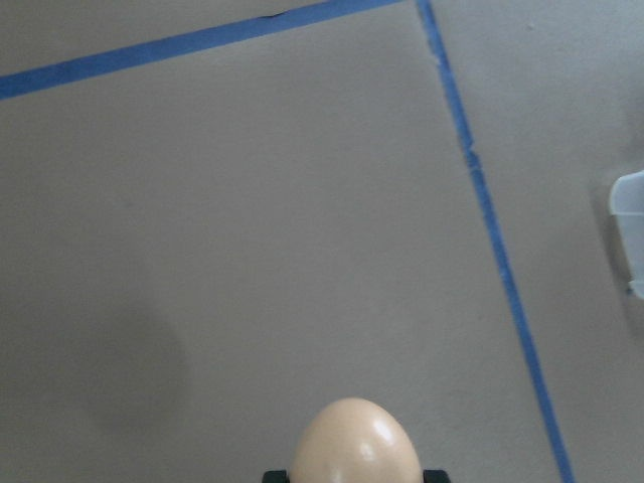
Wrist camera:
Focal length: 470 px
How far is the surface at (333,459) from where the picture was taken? approx. 14.5 cm
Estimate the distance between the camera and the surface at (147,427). approx. 22.9 cm
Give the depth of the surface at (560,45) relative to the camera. approx. 33.2 cm
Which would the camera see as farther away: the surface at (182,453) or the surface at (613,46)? the surface at (613,46)
